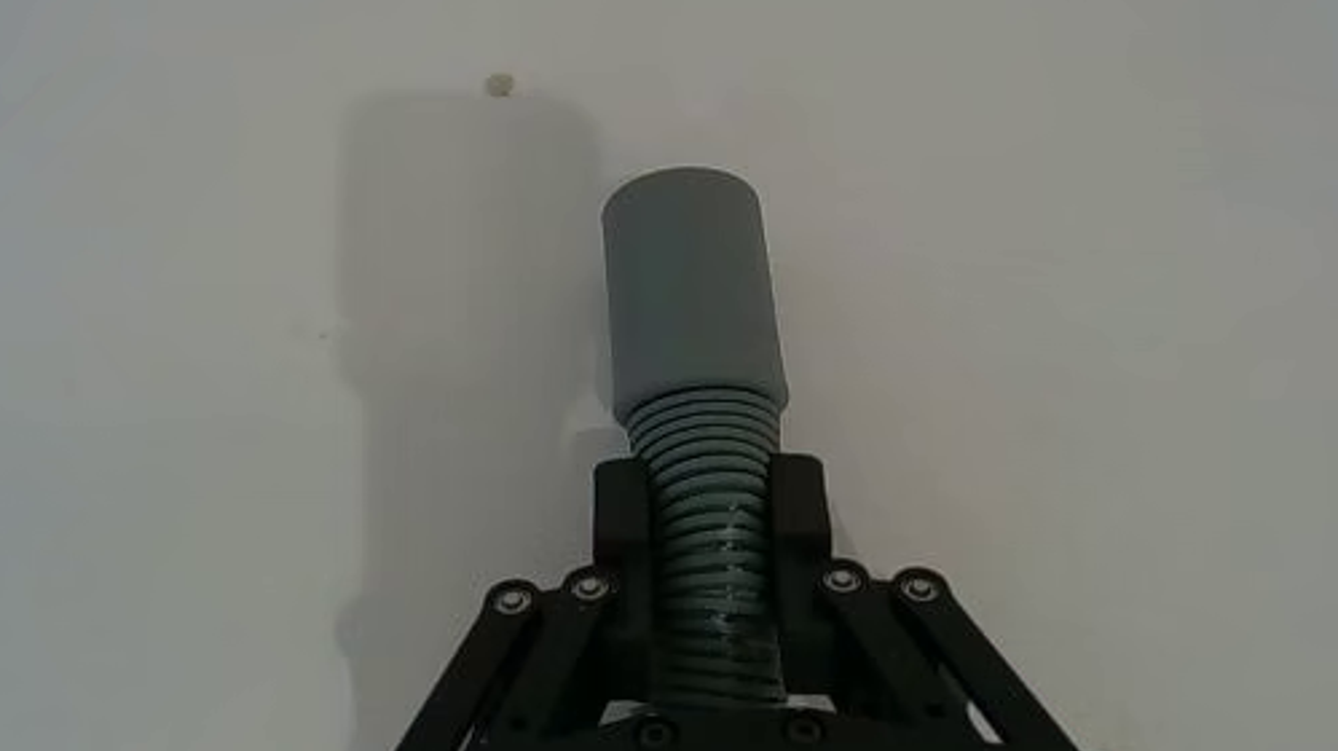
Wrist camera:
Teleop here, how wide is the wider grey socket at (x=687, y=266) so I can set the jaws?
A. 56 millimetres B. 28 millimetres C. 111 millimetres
B. 28 millimetres

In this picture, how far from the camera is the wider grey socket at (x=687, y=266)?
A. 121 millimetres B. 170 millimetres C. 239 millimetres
B. 170 millimetres

